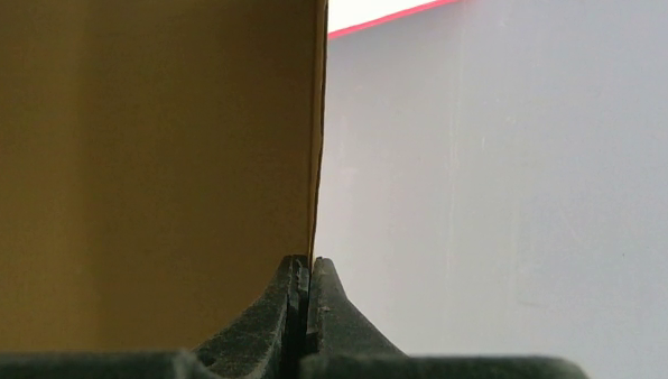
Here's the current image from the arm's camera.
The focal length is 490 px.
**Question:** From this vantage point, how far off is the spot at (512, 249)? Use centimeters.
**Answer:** 51.4 centimeters

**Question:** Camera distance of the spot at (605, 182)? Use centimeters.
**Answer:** 48.8 centimeters

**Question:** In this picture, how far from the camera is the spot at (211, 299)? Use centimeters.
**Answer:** 20.3 centimeters

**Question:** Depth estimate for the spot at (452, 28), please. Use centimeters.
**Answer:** 54.3 centimeters

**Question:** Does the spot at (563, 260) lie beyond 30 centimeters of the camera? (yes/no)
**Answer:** yes

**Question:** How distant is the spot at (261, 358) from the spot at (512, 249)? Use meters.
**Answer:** 0.487 meters

